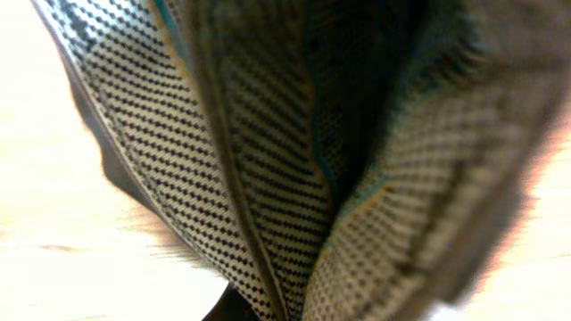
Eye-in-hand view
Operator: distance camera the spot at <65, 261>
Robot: It's roughly 21.3 cm from the lens.
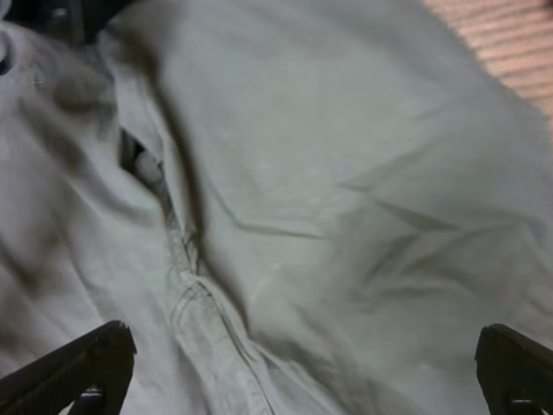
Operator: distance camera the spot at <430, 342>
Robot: It's roughly 25.8 cm from the lens.
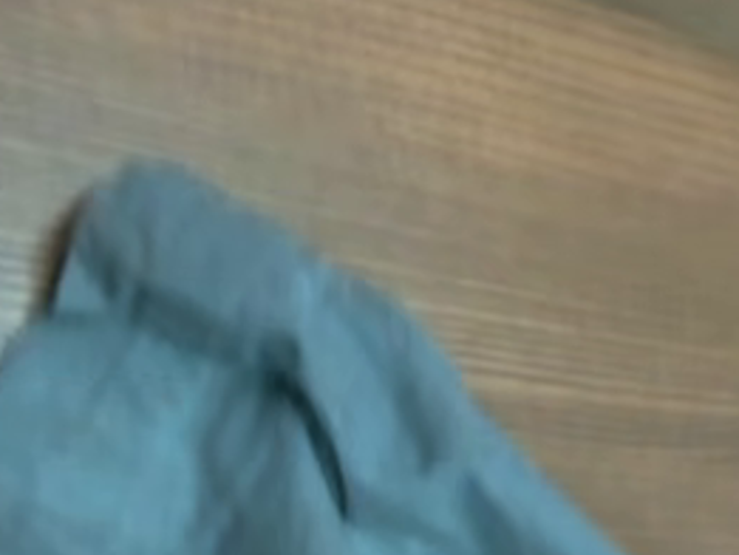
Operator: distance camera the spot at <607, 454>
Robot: It's roughly 29.6 cm from the lens.
